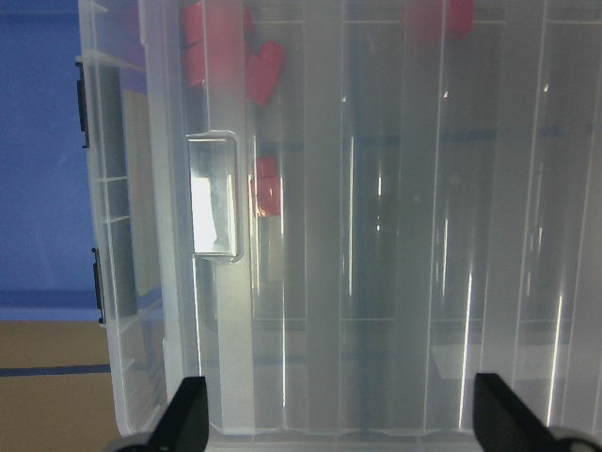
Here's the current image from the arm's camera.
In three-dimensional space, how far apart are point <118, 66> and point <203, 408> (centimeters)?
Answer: 23.4 centimeters
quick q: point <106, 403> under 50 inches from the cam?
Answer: Yep
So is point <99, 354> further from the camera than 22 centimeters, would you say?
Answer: Yep
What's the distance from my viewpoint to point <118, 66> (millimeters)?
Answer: 285 millimeters
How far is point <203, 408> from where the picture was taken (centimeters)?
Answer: 14.3 centimeters
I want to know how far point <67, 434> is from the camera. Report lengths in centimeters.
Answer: 50.9 centimeters
